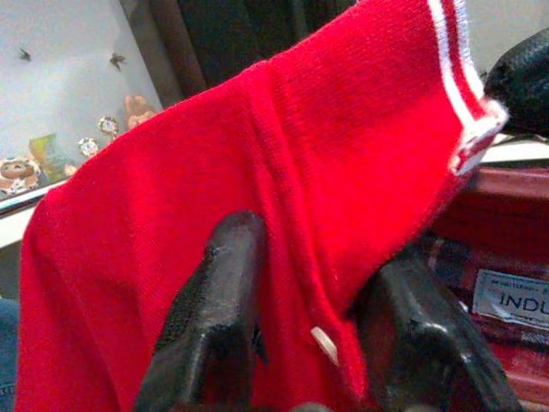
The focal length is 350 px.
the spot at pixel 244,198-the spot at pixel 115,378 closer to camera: the spot at pixel 244,198
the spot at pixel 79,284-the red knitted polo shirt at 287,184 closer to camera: the red knitted polo shirt at 287,184
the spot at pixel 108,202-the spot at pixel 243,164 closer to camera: the spot at pixel 243,164
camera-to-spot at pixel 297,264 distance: 86 millimeters
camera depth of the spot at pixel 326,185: 85 millimeters
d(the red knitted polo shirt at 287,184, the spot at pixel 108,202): 77 millimeters
